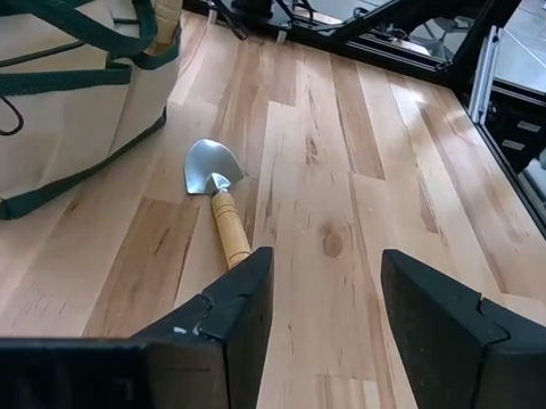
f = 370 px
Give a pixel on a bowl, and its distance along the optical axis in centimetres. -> I can't tell, because I don't see any bowl.
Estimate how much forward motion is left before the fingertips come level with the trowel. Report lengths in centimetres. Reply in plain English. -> Approx. 16.8 centimetres.
